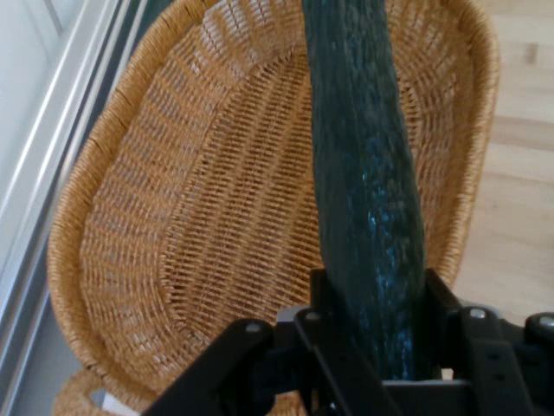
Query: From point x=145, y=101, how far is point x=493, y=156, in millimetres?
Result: 274
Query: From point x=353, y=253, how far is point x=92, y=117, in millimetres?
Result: 411
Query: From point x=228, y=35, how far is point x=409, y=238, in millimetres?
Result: 351
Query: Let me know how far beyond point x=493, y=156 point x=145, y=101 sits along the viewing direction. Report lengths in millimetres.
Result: 57
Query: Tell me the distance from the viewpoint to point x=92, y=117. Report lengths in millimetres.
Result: 499
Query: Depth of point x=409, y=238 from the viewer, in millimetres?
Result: 155
